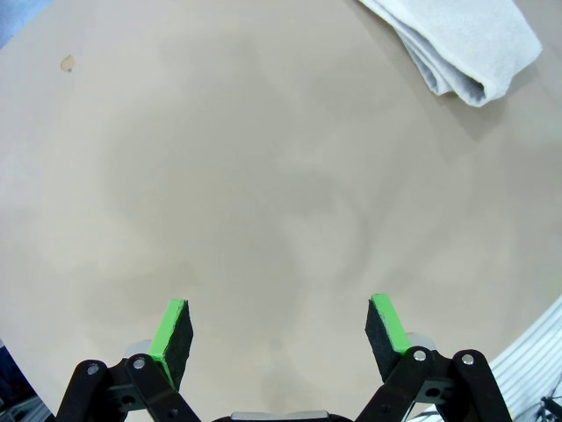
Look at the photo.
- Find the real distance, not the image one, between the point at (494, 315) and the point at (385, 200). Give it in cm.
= 18.3
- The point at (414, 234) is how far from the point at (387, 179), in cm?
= 5.3
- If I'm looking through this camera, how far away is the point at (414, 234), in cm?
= 26.0
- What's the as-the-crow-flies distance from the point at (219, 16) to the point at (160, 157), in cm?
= 13.5
